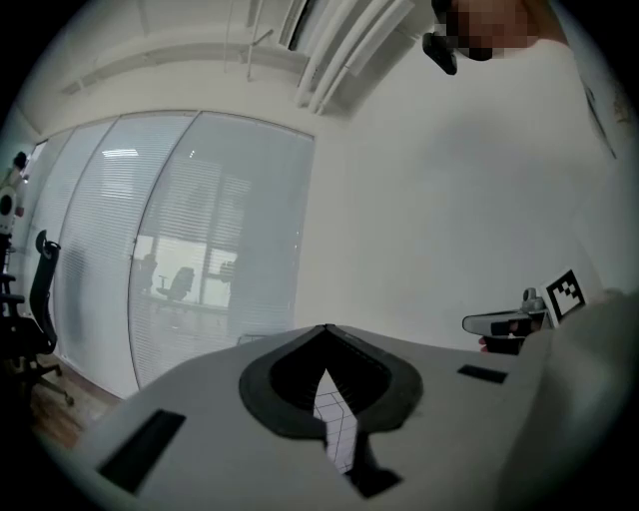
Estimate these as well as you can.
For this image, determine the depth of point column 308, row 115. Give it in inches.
46.0
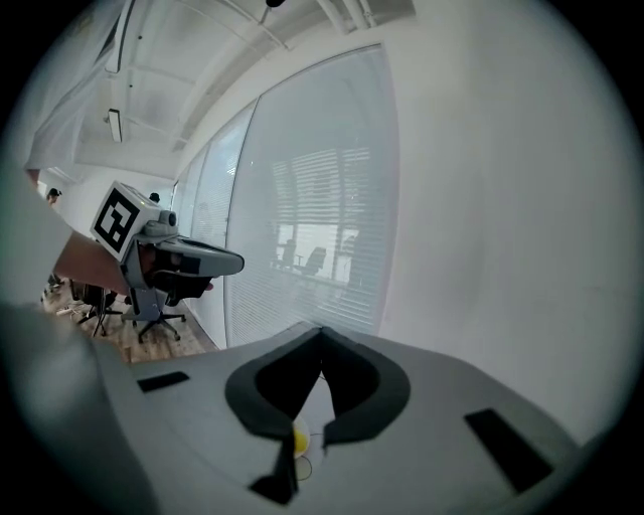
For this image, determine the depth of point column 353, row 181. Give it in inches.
20.5
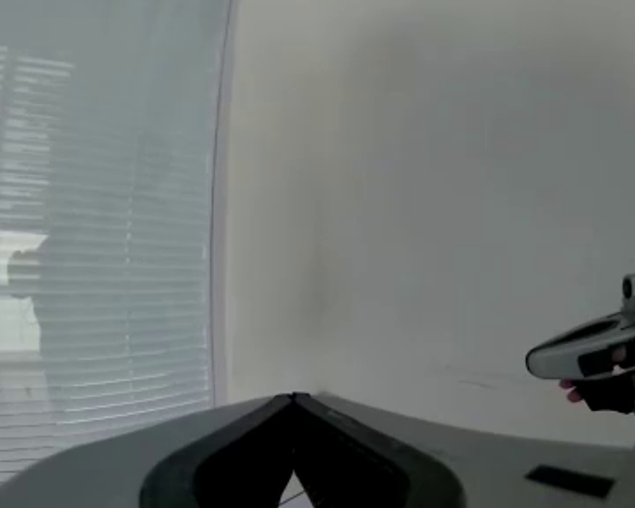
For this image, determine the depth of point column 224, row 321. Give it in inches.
19.0
